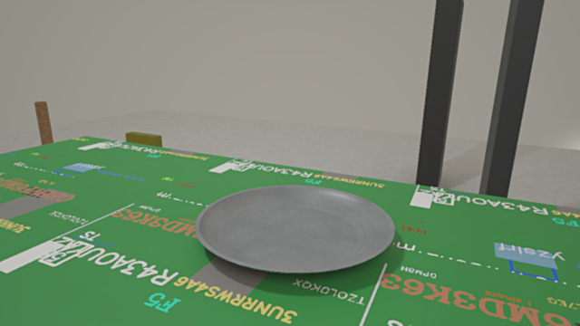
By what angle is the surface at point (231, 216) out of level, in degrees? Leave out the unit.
23
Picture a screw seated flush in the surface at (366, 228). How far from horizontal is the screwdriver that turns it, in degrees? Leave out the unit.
67
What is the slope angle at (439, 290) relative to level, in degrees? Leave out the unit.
0
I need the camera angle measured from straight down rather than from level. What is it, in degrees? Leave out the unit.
74
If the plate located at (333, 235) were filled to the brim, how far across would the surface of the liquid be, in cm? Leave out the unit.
21
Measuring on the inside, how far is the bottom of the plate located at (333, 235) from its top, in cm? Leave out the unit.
2
